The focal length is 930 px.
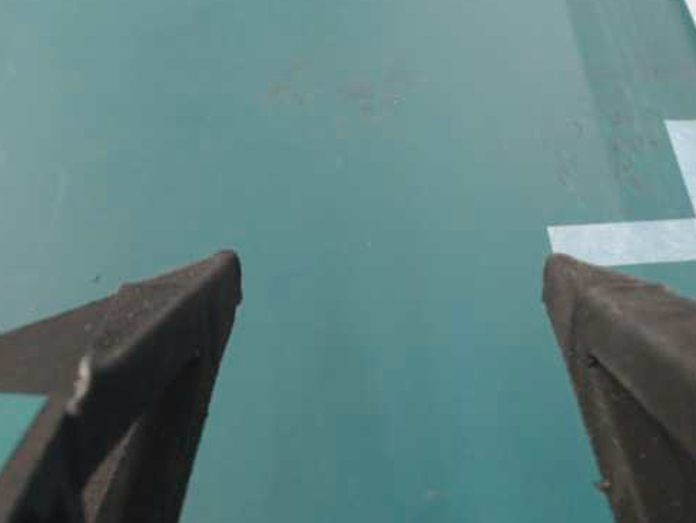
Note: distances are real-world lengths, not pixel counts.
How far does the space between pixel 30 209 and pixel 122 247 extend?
36mm

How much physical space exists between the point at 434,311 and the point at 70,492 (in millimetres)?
213

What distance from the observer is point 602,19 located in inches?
15.28

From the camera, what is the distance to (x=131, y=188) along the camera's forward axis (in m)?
0.323

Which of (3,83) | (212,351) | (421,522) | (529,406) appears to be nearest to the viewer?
(212,351)

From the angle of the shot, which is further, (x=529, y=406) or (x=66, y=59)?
(x=66, y=59)

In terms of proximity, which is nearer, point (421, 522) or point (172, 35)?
point (421, 522)

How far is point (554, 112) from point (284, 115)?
4.06 inches

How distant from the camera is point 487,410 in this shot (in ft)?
0.907

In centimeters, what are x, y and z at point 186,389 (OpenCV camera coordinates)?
(-2.3, 1.8, 13.2)

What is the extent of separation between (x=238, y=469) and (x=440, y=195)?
0.121m

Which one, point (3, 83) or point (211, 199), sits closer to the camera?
point (211, 199)

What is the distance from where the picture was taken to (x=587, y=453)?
26.9 cm

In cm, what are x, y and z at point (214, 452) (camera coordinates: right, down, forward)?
(-3.8, 5.4, 26.6)

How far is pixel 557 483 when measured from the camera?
0.264 m

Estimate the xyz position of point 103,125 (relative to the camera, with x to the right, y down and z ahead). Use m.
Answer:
(-0.089, -0.050, 0.341)

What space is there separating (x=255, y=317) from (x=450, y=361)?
0.062m

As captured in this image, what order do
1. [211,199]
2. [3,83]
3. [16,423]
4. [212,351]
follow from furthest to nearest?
[3,83]
[211,199]
[212,351]
[16,423]

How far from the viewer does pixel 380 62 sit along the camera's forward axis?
36.7 cm

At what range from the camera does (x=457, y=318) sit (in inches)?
11.65

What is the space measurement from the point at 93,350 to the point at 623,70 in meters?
0.312

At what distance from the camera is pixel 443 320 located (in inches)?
11.63

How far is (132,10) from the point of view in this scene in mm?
381
